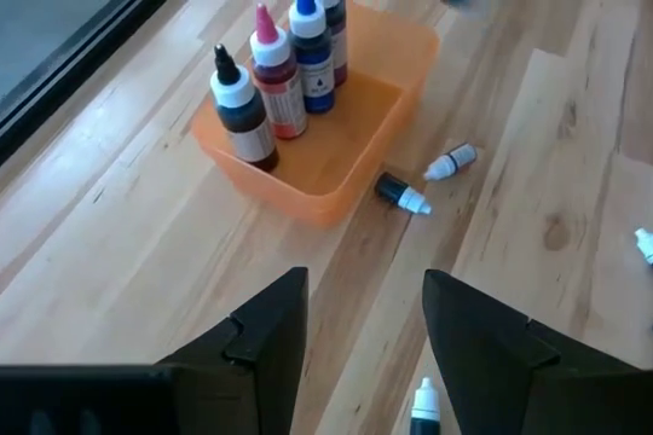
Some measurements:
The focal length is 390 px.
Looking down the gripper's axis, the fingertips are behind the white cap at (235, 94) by 7 inches.
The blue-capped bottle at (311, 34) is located 10 inches from the end effector's fingertips.
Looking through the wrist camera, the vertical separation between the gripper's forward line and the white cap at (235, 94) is 2 inches up.
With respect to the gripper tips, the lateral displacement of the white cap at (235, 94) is 3 inches left.
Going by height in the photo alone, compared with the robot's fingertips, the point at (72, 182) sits higher.
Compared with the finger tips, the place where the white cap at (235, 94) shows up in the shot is higher.
